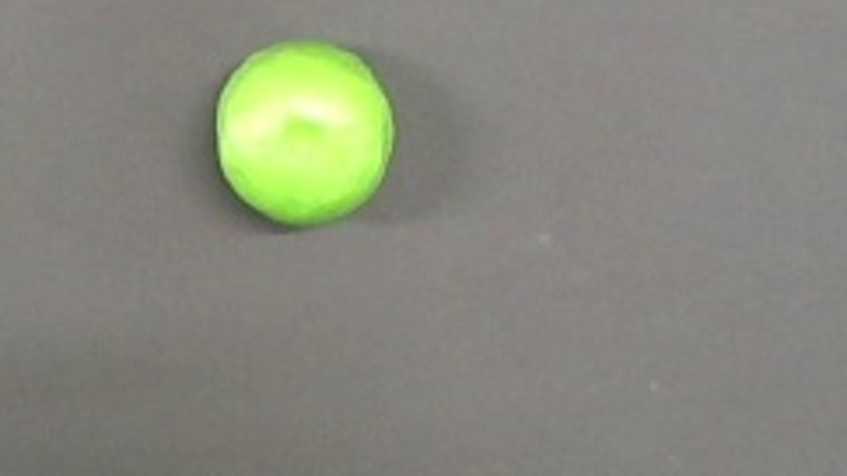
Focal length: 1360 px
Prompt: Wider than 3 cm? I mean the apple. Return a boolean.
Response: True

